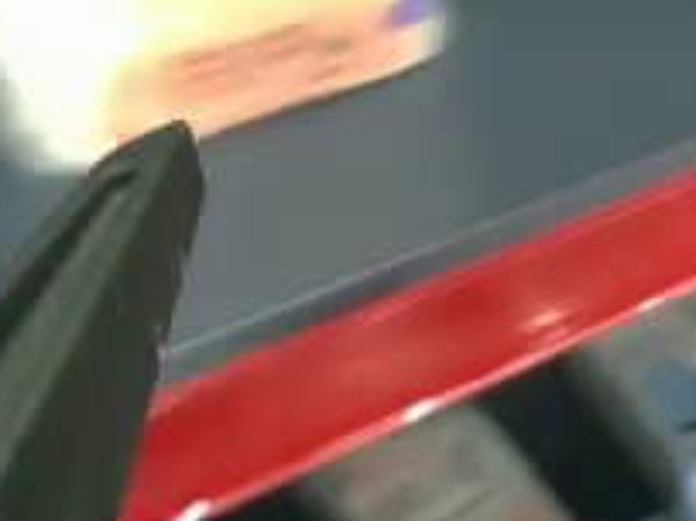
- What is the distance between the camera and the surface at column 118, row 59?
- About 0.383 m
- From the camera's point of view, is the surface at column 210, row 474 more than 0.6 m away?
- No
- Which object lies further away from the lens, the surface at column 430, row 519 or the surface at column 193, row 94?
- The surface at column 430, row 519
- Along the viewing direction, how far away is the surface at column 375, row 149?
- About 0.386 m
- the surface at column 389, row 399 further than 0.9 m from cam
- No
